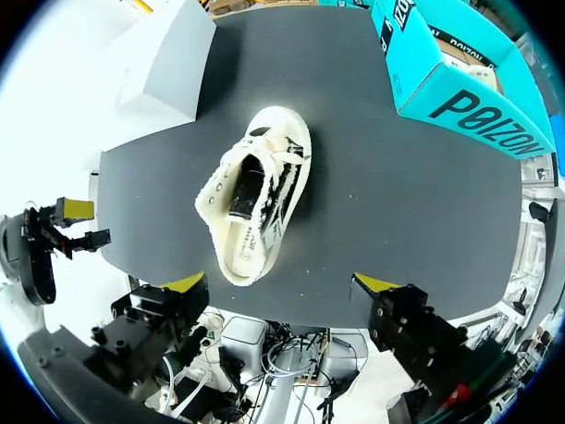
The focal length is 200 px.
The camera is separated from the surface at (394, 244) by 265 mm.
The camera is separated from the surface at (155, 293) by 62 mm.
The camera is separated from the surface at (313, 102) by 273 mm.
The camera is separated from the surface at (413, 246) by 258 mm.
